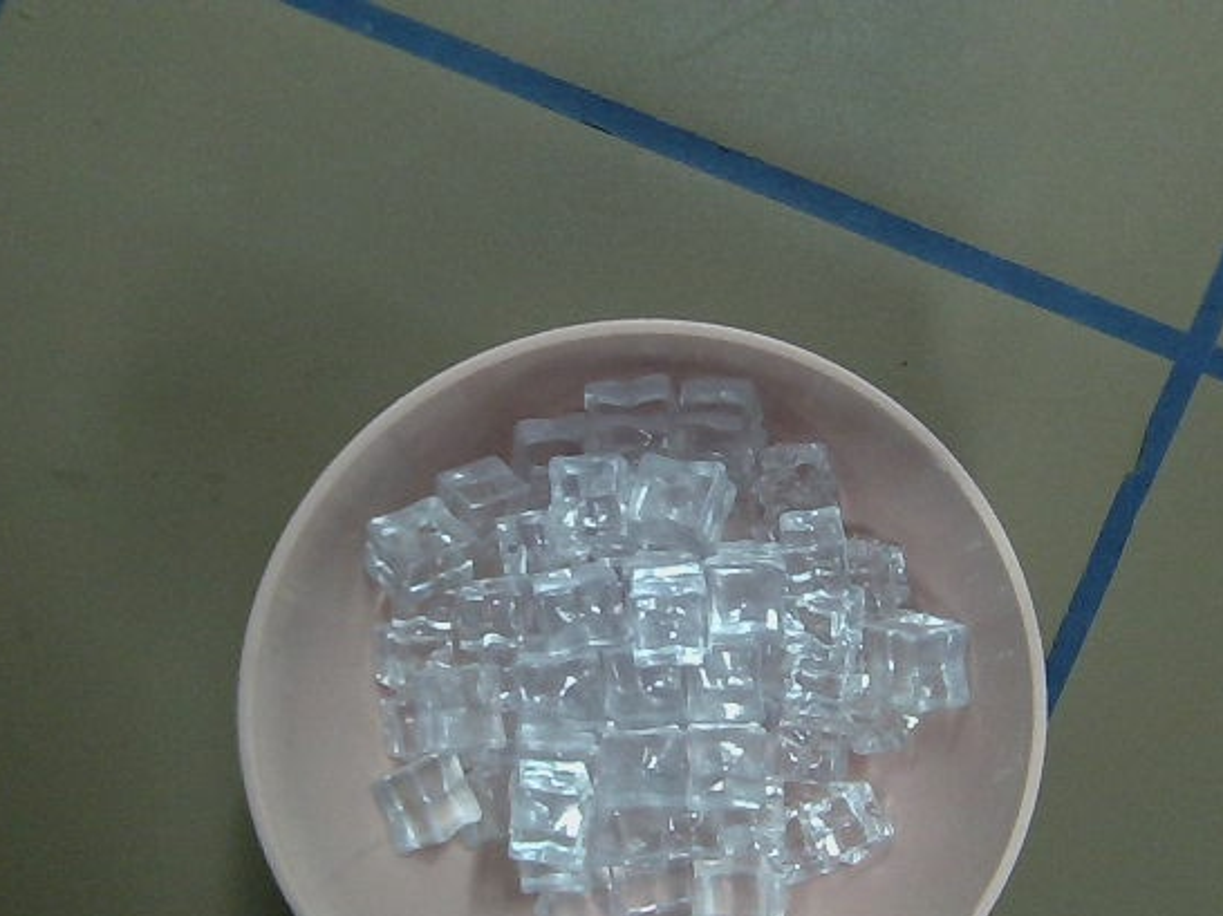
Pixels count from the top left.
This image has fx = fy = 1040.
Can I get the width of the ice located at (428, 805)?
approximately 2.5 cm
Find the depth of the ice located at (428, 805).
approximately 31.1 cm
